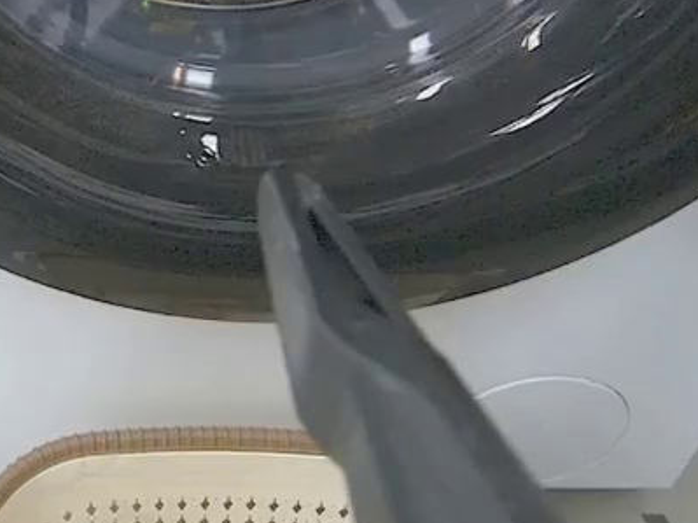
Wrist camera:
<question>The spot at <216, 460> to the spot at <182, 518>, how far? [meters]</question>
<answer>0.047 m</answer>
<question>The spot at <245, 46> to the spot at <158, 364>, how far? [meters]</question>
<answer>0.199 m</answer>
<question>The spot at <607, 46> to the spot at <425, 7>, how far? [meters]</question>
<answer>0.076 m</answer>
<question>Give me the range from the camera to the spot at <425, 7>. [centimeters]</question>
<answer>39.3 cm</answer>
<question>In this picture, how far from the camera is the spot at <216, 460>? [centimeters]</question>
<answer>46.9 cm</answer>
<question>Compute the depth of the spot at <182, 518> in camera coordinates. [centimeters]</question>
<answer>48.8 cm</answer>
